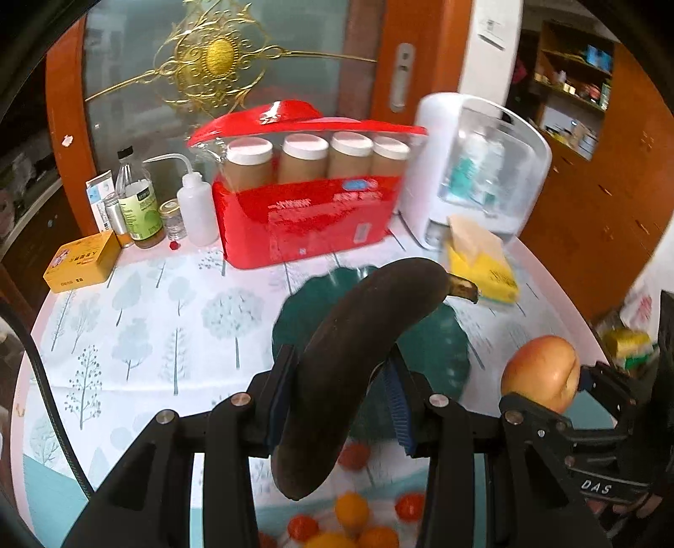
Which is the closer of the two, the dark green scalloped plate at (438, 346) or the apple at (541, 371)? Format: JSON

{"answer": "apple"}

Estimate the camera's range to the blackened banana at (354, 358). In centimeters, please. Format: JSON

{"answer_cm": 10.0}

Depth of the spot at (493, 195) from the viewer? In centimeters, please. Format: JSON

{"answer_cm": 38.8}

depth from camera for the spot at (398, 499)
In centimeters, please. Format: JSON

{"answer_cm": 19.0}

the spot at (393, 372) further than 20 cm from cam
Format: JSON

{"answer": false}

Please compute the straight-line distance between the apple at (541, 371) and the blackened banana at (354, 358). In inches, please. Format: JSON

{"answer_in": 4.9}

